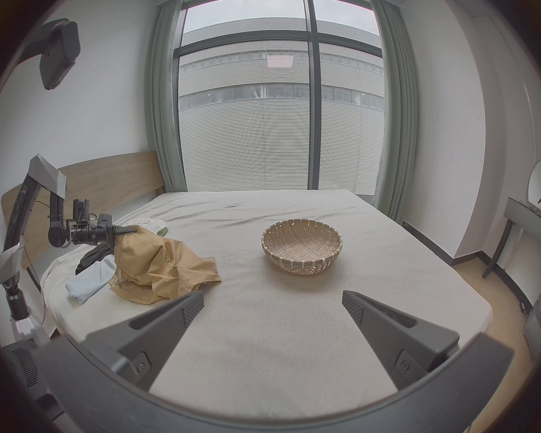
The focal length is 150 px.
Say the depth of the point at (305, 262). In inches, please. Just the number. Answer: 14.9
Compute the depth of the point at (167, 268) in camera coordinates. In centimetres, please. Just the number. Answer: 39.0
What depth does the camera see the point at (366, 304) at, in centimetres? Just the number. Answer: 6.8
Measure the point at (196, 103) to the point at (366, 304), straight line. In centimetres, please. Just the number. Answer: 186.6
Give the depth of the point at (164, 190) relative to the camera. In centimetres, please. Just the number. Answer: 146.0
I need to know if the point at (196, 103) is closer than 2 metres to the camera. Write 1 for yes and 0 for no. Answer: 1
